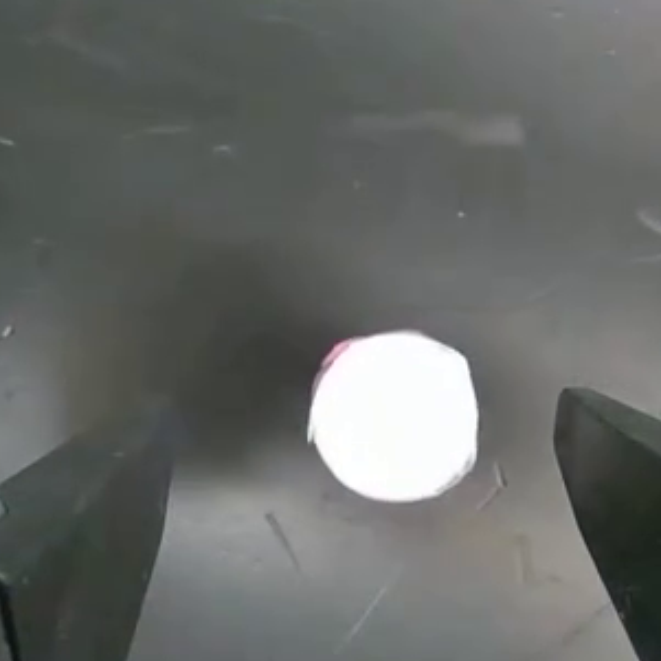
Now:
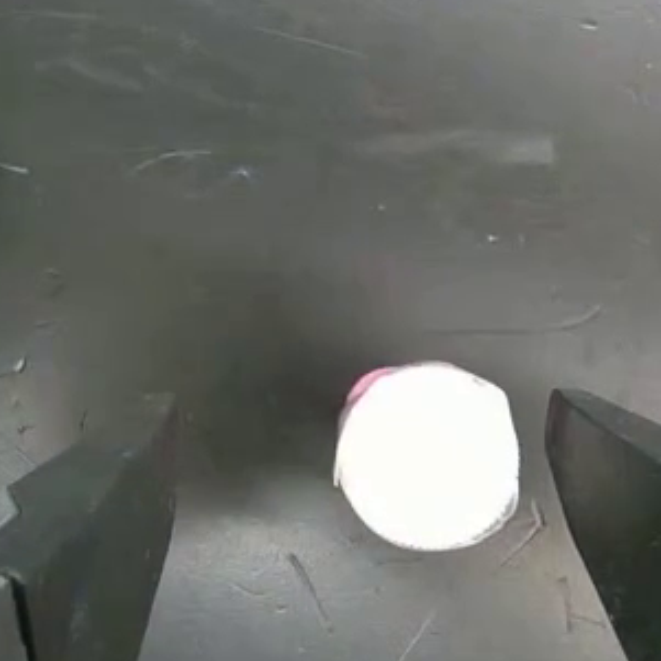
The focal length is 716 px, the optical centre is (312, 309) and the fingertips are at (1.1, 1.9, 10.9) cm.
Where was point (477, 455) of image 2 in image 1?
[440, 416]
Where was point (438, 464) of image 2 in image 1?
[404, 422]
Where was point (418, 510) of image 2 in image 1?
[386, 463]
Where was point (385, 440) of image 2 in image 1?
[357, 401]
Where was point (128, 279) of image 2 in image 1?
[112, 250]
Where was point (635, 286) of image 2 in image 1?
[596, 264]
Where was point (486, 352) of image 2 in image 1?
[456, 324]
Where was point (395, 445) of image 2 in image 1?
[366, 406]
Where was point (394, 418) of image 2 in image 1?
[365, 381]
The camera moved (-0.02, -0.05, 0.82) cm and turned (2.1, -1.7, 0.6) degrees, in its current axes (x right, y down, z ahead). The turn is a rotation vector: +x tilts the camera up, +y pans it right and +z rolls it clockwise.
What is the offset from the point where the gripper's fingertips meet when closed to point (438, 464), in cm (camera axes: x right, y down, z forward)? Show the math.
Same point in image 1: (404, 422)
Lens distortion: small, but the shift is too small to rely on once the turn is undone
Estimated depth ≈ 9.6 cm
Right of the camera = (x - centre x) · depth / focal length = (438 - 312) · 9.6 / 716 = 1.7 cm
Down from the camera = (y - centre y) · depth / focal length = (464 - 309) · 9.6 / 716 = 2.1 cm
Offset = (right, down, depth) - fingertips = (1.7, 2.1, 9.6) - (1.1, 1.9, 10.9) = (0.6, 0.2, -1.3) cm
If I closed now, would that point be between the fingertips? yes
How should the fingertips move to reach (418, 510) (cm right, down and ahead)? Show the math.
Same point in image 1: (386, 463)
Lens distortion: small
Without the rotation = (386, 463) rotated by (-2.1, 1.7, -0.6) degrees = (410, 490)
Disparity in y = 490 - 510 = -20 px
Pixels from centre = 490 - 309 = 181 px
Depth = (focal length · move down - pixels from centre · move ahead) / disparity = (716 · (-0.05) - 181 · 0.82) / (-20) = (-35.8 - 148.42) / (-20) = -184.22 / (-20) = 9.2 cm
Right of the camera = (x - centre x) · depth / focal length = (418 - 312) · 9.2 / 716 = 1.4 cm
Down from the camera = (y - centre y) · depth / focal length = (510 - 309) · 9.2 / 716 = 2.6 cm
Offset = (right, down, depth) - fingertips = (1.4, 2.6, 9.2) - (1.1, 1.9, 10.9) = (0.3, 0.7, -1.7) cm
If I closed now, would that point be between the fingertips? yes
